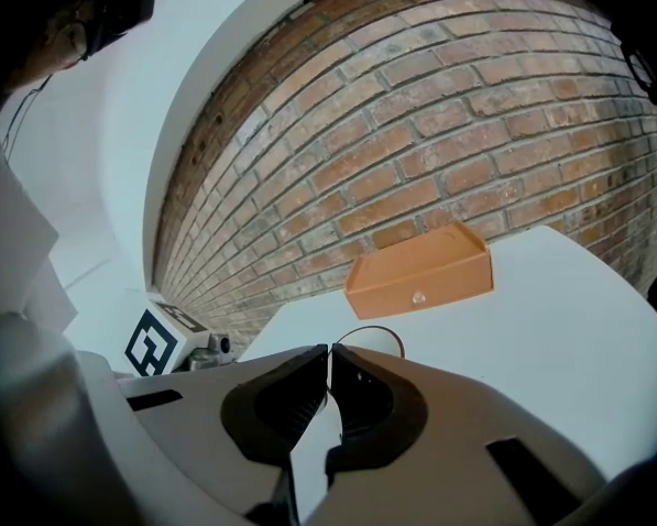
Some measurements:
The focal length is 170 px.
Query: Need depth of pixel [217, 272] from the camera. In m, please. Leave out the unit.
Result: 0.698
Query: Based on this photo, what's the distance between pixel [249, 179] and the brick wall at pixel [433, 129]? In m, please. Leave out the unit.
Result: 0.455
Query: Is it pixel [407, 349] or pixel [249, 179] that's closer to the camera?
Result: pixel [407, 349]
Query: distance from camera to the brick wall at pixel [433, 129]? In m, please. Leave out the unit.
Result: 0.227
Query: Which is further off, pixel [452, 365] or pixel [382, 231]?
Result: pixel [382, 231]
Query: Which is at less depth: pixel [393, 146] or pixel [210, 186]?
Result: pixel [393, 146]
